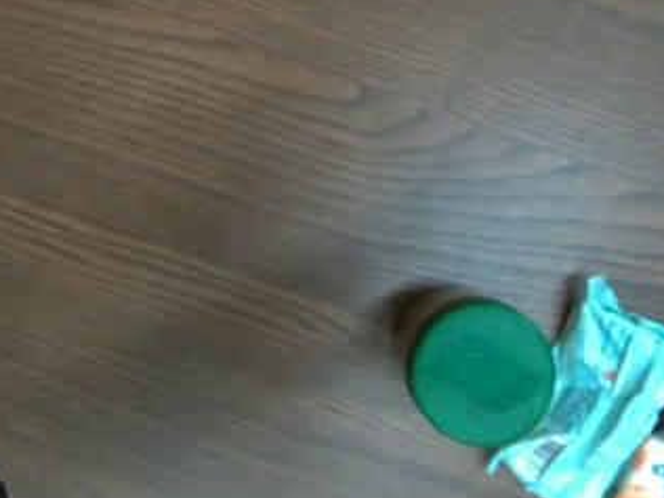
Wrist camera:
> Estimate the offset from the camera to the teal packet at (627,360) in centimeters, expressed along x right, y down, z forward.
(14.4, 5.4, 35.5)
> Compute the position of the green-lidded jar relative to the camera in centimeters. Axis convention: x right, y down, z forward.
(5.9, 4.6, 30.8)
